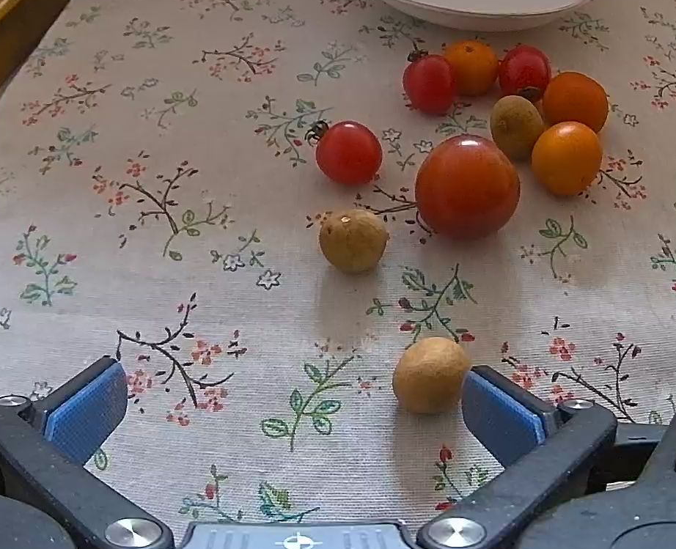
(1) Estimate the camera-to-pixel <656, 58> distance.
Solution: 29.4 centimeters
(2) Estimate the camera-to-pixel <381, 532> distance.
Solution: 6.6 centimeters
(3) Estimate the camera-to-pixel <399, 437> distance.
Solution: 18.4 centimeters
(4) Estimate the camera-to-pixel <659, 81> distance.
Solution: 28.2 centimeters
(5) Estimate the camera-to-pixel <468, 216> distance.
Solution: 21.0 centimeters
